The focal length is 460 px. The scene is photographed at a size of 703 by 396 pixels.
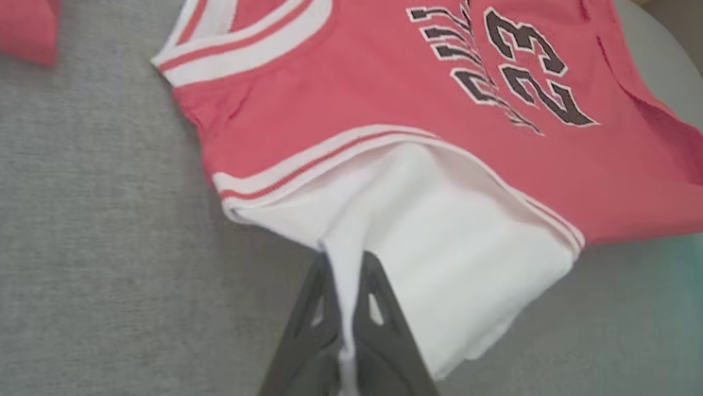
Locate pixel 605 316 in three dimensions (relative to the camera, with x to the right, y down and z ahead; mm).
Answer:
(166, 77, 298)

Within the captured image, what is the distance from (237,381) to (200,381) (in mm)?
13

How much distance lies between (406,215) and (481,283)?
1.23 inches

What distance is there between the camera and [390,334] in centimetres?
7.9

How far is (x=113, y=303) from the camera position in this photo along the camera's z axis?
148 millimetres

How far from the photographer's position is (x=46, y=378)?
0.133 m

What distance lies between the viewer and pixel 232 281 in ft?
0.562

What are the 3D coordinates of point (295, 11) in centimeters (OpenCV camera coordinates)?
(-2.6, -8.7, 22.0)

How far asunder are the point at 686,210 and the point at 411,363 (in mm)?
300

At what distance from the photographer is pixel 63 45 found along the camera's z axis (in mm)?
167

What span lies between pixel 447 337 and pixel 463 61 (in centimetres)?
19.2

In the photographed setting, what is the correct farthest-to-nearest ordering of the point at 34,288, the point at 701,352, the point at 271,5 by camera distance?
the point at 701,352 > the point at 271,5 > the point at 34,288

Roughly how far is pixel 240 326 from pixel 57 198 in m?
0.076

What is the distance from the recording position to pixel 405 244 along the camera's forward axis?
5.22 inches

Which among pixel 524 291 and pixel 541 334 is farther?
pixel 541 334

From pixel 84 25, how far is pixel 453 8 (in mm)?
213

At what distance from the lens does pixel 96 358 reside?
0.141 metres

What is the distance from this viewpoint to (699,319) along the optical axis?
0.378m

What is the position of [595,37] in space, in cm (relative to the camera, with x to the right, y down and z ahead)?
(21.8, -14.3, 41.8)

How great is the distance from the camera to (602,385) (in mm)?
283

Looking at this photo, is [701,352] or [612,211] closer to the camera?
[612,211]

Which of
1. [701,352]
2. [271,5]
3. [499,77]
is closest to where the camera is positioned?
[271,5]
